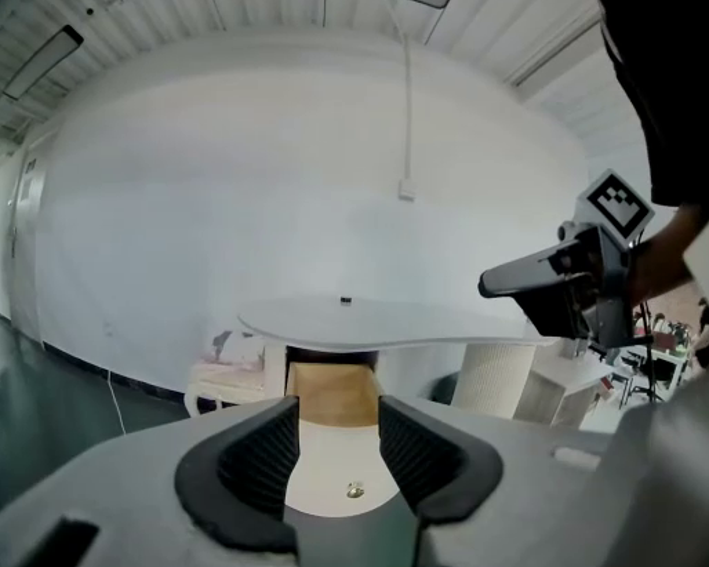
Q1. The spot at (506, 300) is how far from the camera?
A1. Depth: 45.8 in.

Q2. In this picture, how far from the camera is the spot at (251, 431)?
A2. About 2.6 in.

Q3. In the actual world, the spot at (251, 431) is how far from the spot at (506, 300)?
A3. That's roughly 58.6 in.

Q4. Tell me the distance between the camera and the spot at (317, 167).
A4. Maybe 37.7 in.

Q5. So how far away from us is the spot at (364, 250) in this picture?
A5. I'd estimate 39.9 in.

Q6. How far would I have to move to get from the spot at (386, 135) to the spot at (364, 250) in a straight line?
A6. It comes to 25.4 in.

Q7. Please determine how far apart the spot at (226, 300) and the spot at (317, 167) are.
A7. About 31.5 in apart.

